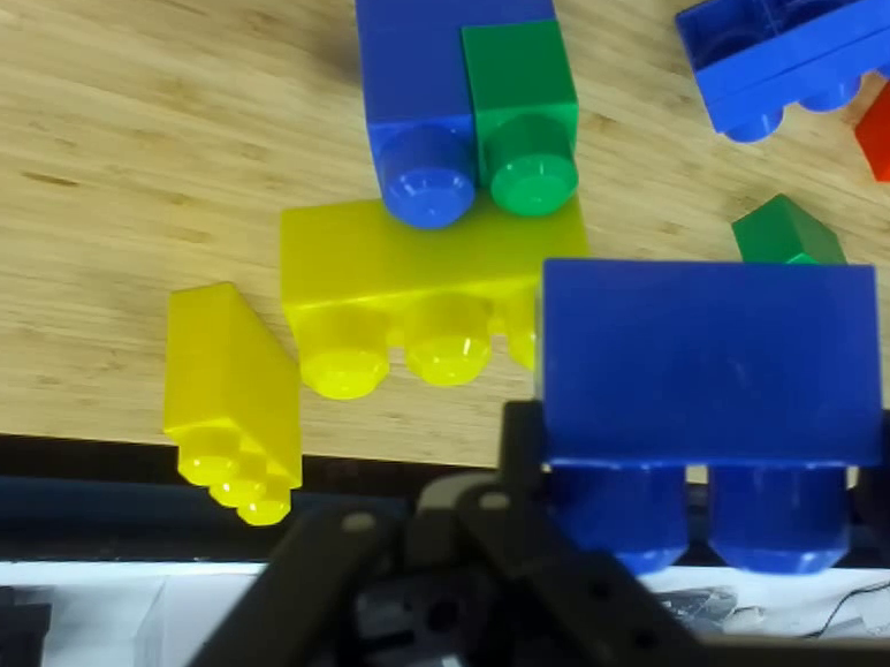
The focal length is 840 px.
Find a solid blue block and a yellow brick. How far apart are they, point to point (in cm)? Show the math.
Solid blue block: at (706, 357), depth ≈ 15.5 cm
Yellow brick: at (389, 285), depth ≈ 25.5 cm
Difference across the image ≈ 8.1 cm
Depth difference = 25.5 - 15.5 = 10.0 cm
Total distance = √(difference across the image² + depth difference²) = √(8.1² + 10.0²) = 12.9 cm
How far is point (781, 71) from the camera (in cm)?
31.1
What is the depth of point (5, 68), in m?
0.292
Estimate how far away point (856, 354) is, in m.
0.156
